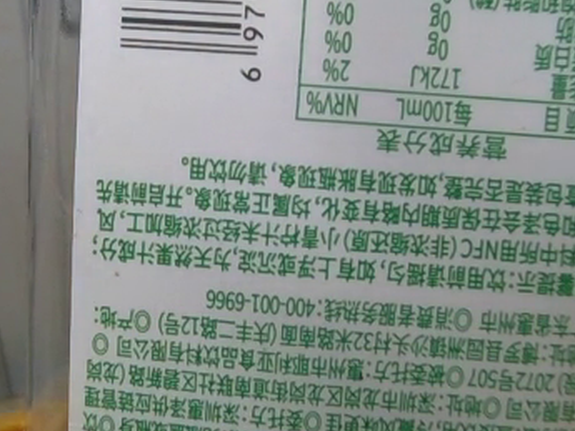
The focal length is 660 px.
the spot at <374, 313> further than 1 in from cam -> Yes
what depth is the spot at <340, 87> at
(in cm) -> About 6.0 cm
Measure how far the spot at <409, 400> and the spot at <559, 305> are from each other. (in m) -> About 0.017 m
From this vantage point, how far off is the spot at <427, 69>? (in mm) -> About 59 mm
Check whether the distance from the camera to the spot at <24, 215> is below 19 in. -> No
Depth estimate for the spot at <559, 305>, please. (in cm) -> About 6.2 cm
